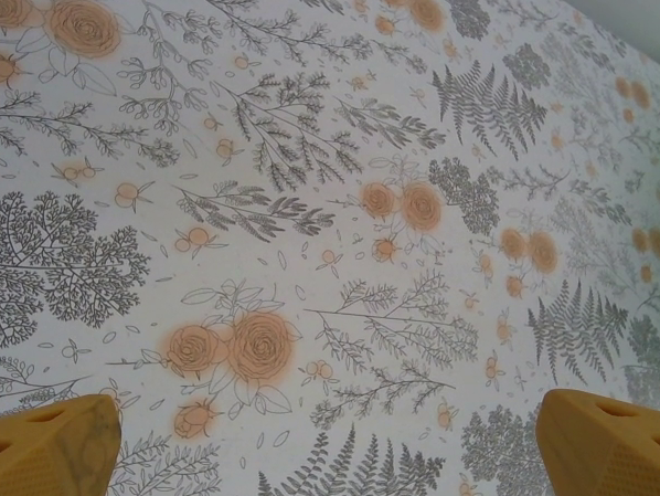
pixel 233,397 depth from viewpoint - 10.0 inches
real distance pixel 384,91 to pixel 256,399 - 10.2 inches
farther-by pixel 416,401 vs pixel 177,186 - 2.0 inches
depth reading for pixel 256,399 - 10.3 inches
